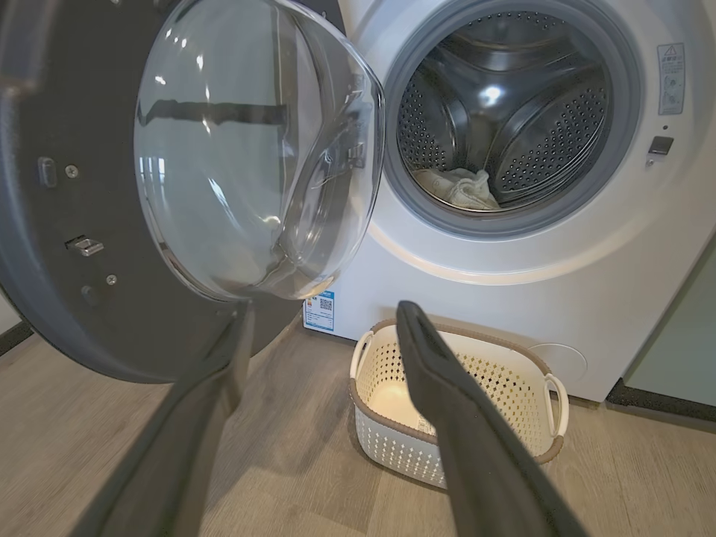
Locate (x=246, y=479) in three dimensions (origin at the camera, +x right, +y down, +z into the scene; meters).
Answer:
(-0.178, 0.338, 0.572)

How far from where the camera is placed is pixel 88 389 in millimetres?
709

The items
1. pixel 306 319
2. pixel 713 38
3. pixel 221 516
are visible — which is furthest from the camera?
pixel 306 319

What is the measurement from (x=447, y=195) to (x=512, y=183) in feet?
0.629

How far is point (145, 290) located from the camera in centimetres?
24.8

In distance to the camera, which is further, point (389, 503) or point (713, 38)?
point (389, 503)

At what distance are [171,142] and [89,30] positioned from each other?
75 mm

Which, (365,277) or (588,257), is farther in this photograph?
(365,277)

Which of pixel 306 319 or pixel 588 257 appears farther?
pixel 306 319

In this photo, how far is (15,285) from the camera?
18.3 cm

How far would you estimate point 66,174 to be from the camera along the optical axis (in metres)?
0.182

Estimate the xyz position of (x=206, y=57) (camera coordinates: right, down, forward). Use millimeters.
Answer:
(-107, -149, 242)

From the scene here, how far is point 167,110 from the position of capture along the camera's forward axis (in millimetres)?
229

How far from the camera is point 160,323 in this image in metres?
0.269

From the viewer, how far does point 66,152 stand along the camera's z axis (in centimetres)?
18.0

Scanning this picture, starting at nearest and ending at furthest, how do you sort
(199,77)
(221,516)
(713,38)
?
(199,77) < (713,38) < (221,516)

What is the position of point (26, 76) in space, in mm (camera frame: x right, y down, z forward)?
(-162, -94, 156)

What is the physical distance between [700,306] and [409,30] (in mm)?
556

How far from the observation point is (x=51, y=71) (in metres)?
0.164

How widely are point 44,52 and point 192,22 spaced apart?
0.101 metres

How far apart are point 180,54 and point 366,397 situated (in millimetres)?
605

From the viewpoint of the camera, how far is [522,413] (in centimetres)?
61.9

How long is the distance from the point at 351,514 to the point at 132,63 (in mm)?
598
